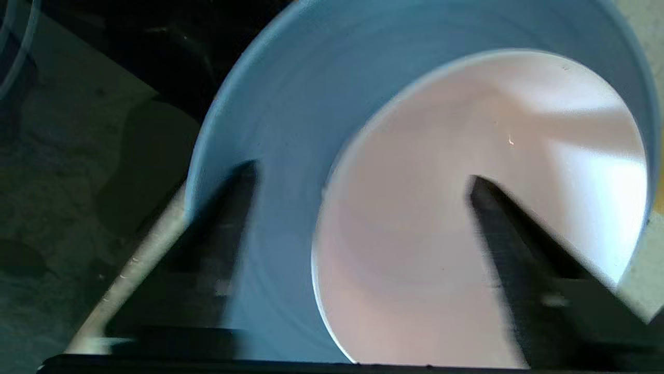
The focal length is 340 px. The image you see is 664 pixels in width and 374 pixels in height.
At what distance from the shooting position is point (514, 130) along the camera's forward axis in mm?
150

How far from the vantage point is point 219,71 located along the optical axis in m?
0.120

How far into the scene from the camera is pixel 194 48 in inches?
4.62
